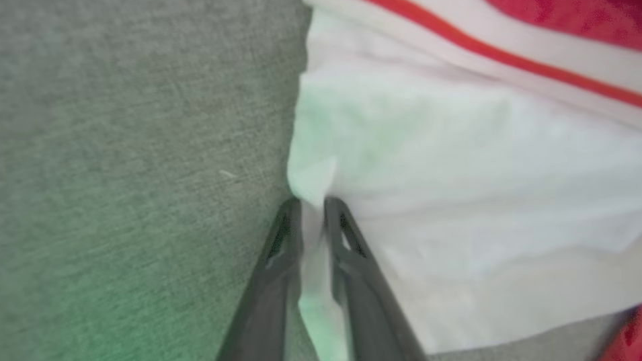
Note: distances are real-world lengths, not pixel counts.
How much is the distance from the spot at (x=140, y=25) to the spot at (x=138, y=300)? 2.6 in.
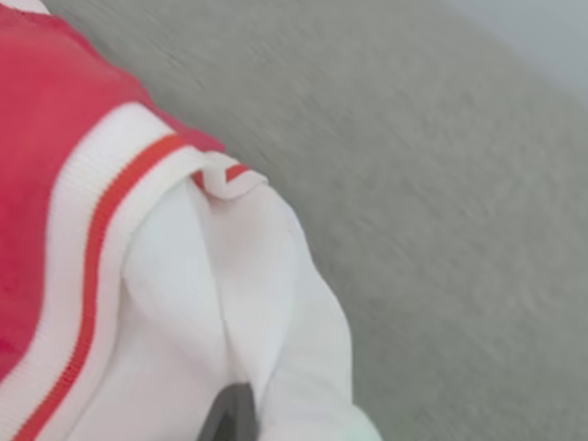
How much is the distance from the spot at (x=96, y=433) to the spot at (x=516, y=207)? 7.4 in.
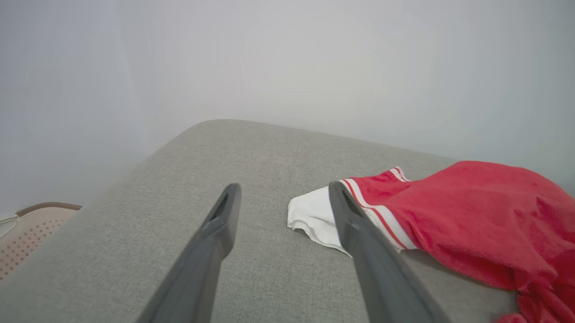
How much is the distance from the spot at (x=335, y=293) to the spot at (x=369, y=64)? 20.1 in.
